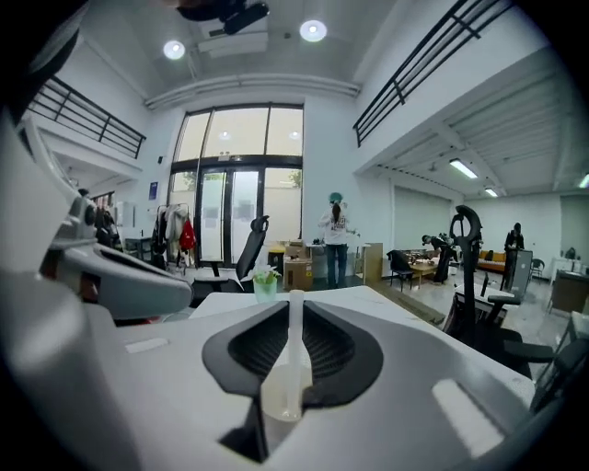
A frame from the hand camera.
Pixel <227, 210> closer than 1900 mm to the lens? No
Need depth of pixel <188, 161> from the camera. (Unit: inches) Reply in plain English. The camera sees pixel <188, 161> at a depth of 109.8 in.
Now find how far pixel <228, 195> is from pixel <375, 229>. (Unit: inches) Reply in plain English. A string stretched from pixel <375, 229> to pixel <228, 195> would measure 138.9 in.
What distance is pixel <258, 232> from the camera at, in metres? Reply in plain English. Measured from the camera, pixel <258, 232> is 1.240 m away.
